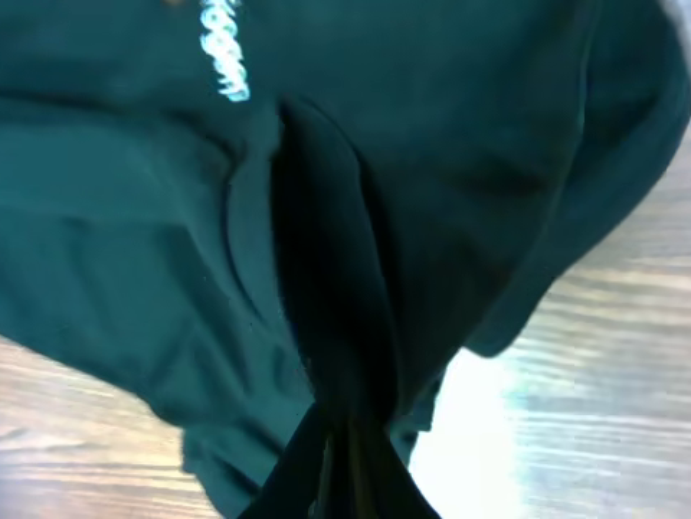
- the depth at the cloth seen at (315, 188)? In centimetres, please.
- ~22.8 centimetres
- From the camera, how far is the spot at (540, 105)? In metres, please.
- ~0.194 metres
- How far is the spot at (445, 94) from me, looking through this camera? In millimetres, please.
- ~206 millimetres
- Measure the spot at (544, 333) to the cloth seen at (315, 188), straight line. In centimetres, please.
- ~13.2 centimetres
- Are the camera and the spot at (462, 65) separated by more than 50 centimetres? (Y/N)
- N
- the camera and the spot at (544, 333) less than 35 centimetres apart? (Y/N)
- Y
